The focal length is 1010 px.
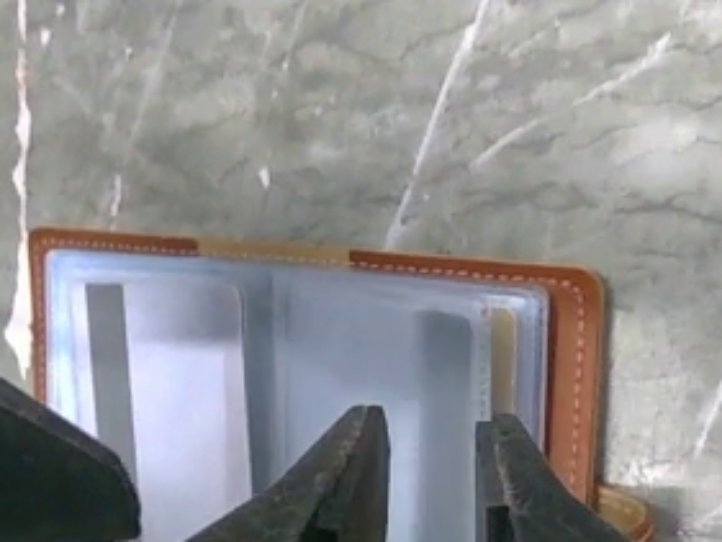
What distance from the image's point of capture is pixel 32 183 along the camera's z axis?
282 millimetres

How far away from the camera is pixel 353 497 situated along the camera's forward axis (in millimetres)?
110

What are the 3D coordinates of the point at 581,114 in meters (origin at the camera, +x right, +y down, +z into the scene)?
(0.042, -0.030, 0.191)

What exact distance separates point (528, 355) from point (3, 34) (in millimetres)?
173

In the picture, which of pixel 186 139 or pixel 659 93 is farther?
pixel 186 139

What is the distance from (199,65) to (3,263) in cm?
8.9

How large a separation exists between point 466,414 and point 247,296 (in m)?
0.060

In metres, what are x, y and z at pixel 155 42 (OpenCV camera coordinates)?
(-0.049, -0.055, 0.252)

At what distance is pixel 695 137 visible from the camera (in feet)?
0.585

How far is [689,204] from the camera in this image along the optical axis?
18.0 cm

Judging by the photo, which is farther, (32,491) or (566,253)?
(566,253)

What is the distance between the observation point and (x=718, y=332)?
0.178 metres

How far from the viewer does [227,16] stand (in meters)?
0.239

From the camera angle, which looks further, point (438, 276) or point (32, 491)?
point (438, 276)

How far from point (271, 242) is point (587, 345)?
81 mm

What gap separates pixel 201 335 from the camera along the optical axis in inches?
9.45

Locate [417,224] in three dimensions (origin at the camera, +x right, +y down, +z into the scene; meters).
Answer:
(0.012, -0.010, 0.213)

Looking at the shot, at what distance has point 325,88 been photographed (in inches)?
8.84

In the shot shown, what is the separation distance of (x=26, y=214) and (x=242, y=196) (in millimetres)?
77

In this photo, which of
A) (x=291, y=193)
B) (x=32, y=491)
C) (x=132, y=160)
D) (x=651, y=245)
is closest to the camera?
(x=32, y=491)

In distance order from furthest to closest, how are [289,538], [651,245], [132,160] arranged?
[132,160] → [651,245] → [289,538]

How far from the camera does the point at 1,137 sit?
28.8cm

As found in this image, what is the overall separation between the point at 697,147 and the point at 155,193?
13.5 cm
